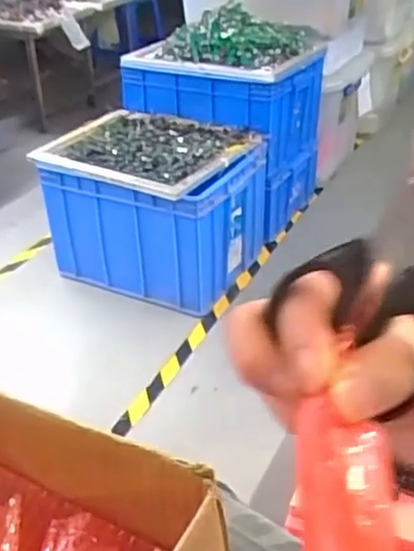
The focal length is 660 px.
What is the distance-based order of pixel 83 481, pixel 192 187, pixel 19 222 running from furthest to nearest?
pixel 19 222, pixel 192 187, pixel 83 481

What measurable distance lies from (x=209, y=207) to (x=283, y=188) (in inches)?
19.52

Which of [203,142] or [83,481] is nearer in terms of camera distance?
[83,481]

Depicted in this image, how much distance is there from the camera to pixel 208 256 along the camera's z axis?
176.6 centimetres

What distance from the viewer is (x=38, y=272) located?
6.415 ft

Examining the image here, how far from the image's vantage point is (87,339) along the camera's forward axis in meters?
1.80

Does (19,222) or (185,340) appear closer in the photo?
(185,340)

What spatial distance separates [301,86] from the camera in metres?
1.93

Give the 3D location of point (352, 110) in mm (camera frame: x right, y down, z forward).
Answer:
(519, -592, 2401)

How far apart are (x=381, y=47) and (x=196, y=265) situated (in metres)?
1.22

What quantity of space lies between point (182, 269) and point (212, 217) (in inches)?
6.31

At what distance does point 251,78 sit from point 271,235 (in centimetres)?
49.2

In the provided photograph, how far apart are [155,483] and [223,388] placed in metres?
1.19

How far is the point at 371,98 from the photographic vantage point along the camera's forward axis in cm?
253.5

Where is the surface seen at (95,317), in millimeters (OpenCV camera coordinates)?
(-306, 116, 1806)

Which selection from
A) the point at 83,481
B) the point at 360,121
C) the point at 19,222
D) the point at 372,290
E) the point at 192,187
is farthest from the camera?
the point at 360,121

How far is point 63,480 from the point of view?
429 millimetres

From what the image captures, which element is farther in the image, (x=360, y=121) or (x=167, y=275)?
(x=360, y=121)

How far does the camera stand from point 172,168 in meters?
1.70

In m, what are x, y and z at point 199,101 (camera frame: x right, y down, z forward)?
(-0.023, -0.498, 1.902)

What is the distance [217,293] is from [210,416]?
411 millimetres

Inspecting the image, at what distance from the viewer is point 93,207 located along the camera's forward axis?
5.748 ft

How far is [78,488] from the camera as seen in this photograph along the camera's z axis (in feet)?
1.39
